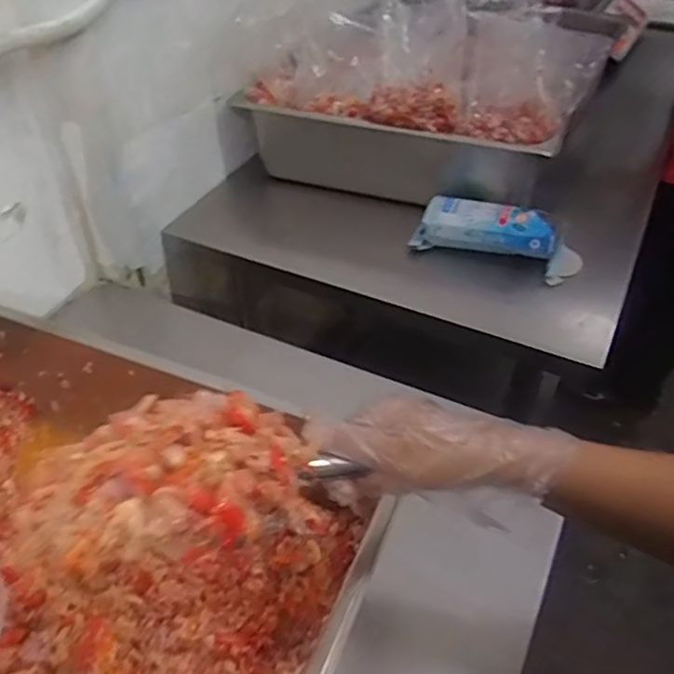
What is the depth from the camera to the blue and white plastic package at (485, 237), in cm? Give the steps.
Opposite edges: (421, 218), (582, 260)
Actual size parallel to the image plane ≈ 24.6 cm
Size in pixels = √((582 - 421)² + (260 - 218)²) = 166 px
Focal length ≈ 640 px
Depth = focal length × actual size / size in pixels = 640 × 24.6 / 166 = 94.8 cm
